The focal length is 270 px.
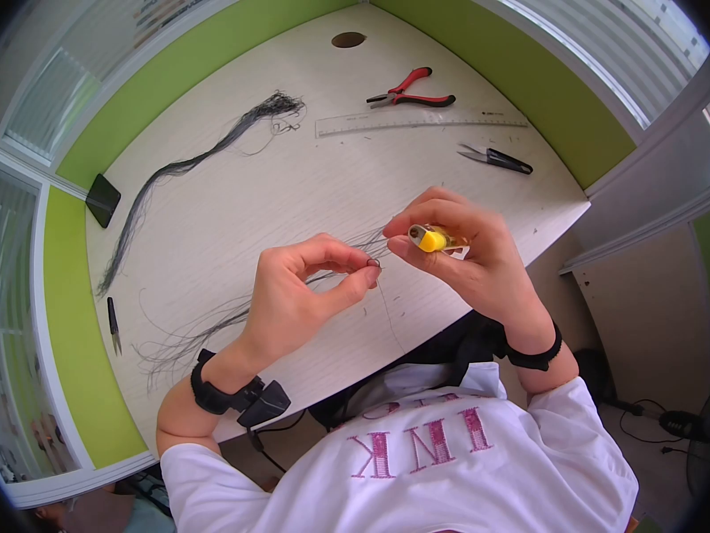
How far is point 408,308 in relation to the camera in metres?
0.28

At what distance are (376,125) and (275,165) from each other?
0.14m

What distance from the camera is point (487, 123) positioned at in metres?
0.31

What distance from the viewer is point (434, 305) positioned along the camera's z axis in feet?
0.92

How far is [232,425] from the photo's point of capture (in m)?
0.28

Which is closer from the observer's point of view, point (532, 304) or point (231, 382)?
point (532, 304)

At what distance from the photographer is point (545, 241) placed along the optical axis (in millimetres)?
276

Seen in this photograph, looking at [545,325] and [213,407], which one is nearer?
[545,325]

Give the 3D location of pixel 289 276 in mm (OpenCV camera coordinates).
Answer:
(-45, 7, 183)

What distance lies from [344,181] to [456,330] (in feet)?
1.05

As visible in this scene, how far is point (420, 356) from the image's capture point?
44.9 centimetres

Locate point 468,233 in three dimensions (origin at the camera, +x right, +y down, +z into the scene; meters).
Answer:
(0.075, -0.021, 0.169)

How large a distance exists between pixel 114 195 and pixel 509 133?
0.69m

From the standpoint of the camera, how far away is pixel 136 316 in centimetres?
32.1

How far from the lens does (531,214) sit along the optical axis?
0.923 feet

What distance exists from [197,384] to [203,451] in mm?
86

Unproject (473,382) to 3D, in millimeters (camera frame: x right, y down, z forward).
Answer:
(189, 184, 377)

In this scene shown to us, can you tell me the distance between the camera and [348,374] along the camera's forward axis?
27.9 cm

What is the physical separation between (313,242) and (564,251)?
1226 mm

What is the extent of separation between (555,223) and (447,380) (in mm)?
269
